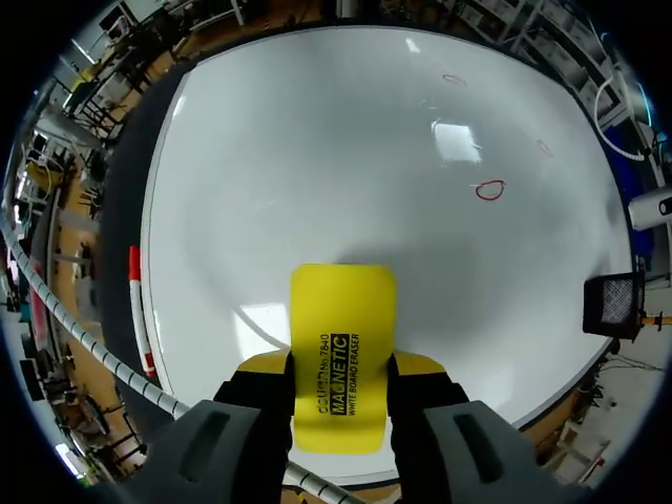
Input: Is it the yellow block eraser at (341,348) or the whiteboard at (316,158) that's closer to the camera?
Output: The yellow block eraser.
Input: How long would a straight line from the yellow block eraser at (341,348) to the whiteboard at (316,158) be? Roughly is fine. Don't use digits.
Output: Fifteen centimetres.
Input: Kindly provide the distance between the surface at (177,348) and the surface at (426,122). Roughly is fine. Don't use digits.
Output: Thirty-two centimetres.
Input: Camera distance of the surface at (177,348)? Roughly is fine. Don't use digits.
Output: Fifteen centimetres.
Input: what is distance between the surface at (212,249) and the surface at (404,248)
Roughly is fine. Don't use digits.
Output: Fifteen centimetres.
